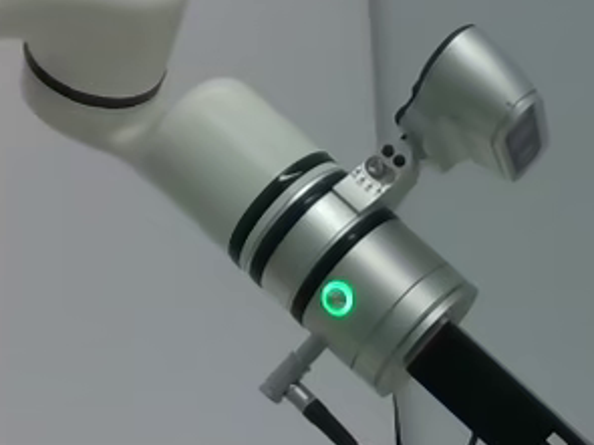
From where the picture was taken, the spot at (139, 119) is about 52.0cm away.
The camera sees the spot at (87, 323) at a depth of 93.6cm.
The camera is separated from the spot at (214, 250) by 98.4cm.
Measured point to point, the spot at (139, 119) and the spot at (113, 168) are 43.6cm apart.
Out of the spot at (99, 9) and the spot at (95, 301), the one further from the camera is the spot at (95, 301).
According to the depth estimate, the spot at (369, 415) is 104.0cm from the camera.
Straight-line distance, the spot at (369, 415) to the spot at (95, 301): 25.9cm.
